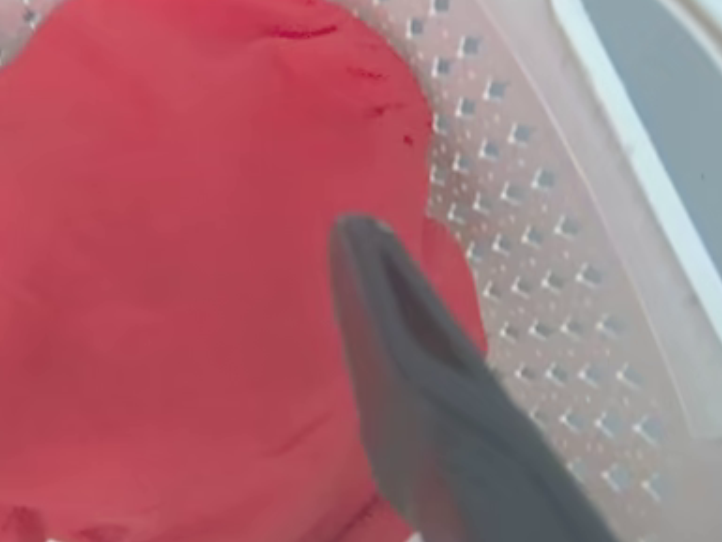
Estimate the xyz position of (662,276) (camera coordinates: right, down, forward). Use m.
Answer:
(0.073, 0.001, 0.248)

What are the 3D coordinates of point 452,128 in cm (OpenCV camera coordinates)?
(2.7, -4.3, 29.0)

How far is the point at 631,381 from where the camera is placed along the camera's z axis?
0.27m

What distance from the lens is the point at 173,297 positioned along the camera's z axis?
0.715 feet

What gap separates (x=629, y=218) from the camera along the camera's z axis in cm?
24.9

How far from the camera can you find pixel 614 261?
261 millimetres

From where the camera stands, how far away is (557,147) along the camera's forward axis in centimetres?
26.1

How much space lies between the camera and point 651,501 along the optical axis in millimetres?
265

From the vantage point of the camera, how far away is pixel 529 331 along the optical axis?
1.004 feet

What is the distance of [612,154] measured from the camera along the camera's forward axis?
9.65 inches

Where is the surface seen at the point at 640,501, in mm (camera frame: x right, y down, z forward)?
(72, 60, 269)

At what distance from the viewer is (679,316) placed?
0.25 meters
